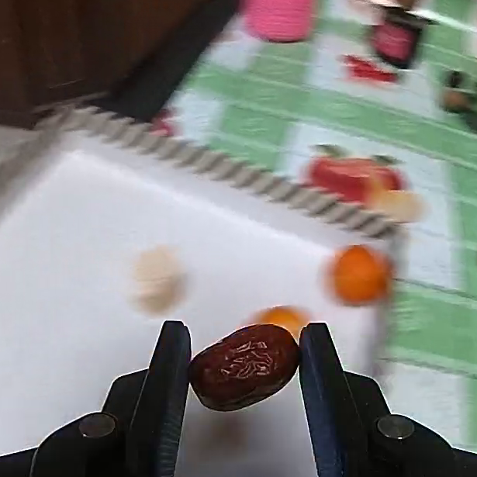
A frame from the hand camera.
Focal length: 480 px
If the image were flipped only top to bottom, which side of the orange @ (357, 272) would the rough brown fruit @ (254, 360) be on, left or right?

left

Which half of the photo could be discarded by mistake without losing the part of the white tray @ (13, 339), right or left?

right

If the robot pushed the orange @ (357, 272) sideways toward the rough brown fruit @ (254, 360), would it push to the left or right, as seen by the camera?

left

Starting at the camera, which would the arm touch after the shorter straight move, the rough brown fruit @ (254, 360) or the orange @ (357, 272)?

the rough brown fruit

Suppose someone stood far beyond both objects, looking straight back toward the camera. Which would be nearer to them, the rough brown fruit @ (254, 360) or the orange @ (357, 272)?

the orange

